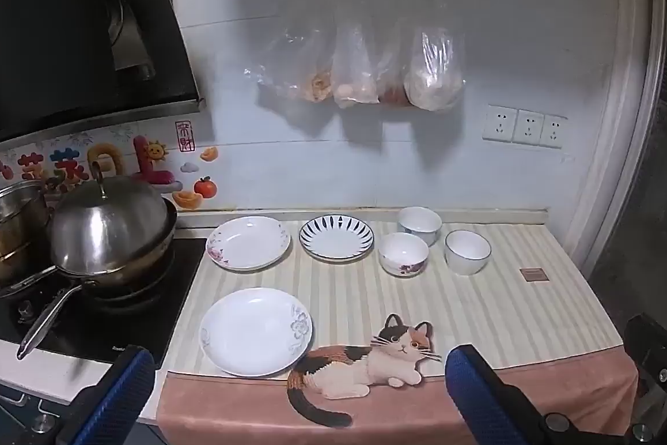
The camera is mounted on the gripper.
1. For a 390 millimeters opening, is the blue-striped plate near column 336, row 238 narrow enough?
yes
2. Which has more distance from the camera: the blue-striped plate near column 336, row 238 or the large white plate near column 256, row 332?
the blue-striped plate
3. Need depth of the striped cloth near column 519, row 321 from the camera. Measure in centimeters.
approx. 66.4 centimeters
